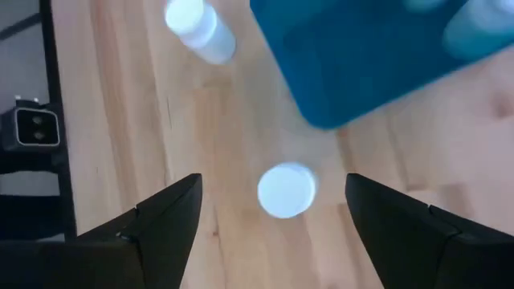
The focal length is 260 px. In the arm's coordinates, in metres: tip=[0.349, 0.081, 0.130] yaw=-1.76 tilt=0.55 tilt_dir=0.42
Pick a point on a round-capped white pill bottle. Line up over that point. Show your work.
Round-capped white pill bottle: at (287, 190)
Where the gripper would land: (306, 179)
Offset right in the picture ≈ -0.014 m
Offset up in the picture ≈ -0.009 m
Picture right, in the arm's axes = (cos(yaw), sin(yaw)) = (cos(-1.76), sin(-1.76)) = (-0.188, -0.982)
Picture up, in the arm's axes = (-sin(yaw), cos(yaw)) = (0.982, -0.188)
Move = offset right * picture right + offset up * picture up = -0.014 * (-0.188, -0.982) + (-0.009) * (0.982, -0.188) = (-0.006, 0.015) m
Goal = tip + move = (0.349, 0.081) + (-0.006, 0.015) = (0.343, 0.096) m
Distance to move = sqrt((-0.006)^2 + 0.015^2) = 0.016 m
Lined up to begin with (within 0.02 m)? 0.016 < 0.02, so yes
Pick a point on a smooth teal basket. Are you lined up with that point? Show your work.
Smooth teal basket: at (377, 59)
Where the gripper would land: (306, 179)
Offset right in the picture ≈ 0.055 m
Offset up in the picture ≈ 0.103 m
Picture right, in the arm's axes = (cos(yaw), sin(yaw)) = (cos(-1.76), sin(-1.76)) = (-0.188, -0.982)
Picture up, in the arm's axes = (-sin(yaw), cos(yaw)) = (0.982, -0.188)
Move = offset right * picture right + offset up * picture up = 0.055 * (-0.188, -0.982) + 0.103 * (0.982, -0.188) = (0.091, -0.073) m
Goal = tip + move = (0.349, 0.081) + (0.091, -0.073) = (0.440, 0.008) m
Distance to move = sqrt(0.091^2 + (-0.073)^2) = 0.117 m
Lined up (within 0.02 m)? 0.117 >= 0.02, so no
